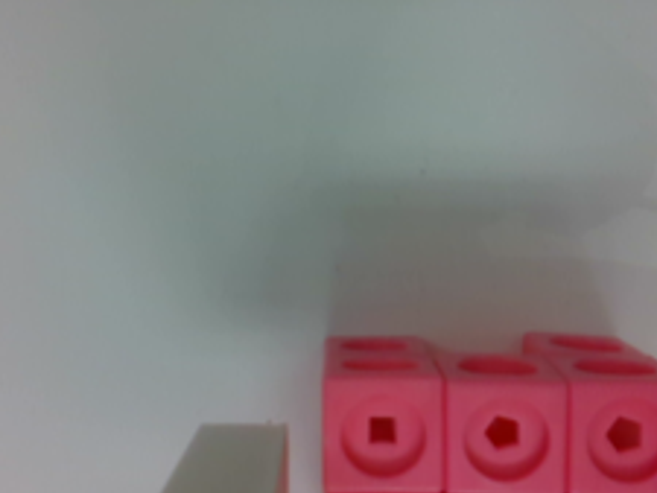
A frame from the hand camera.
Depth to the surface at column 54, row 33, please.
about 7 in
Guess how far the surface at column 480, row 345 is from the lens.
about 7 in
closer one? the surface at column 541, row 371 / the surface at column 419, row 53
the surface at column 541, row 371
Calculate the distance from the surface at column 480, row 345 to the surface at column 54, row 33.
about 4 in
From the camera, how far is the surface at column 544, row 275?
about 7 in
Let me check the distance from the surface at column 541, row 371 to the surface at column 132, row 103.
about 4 in
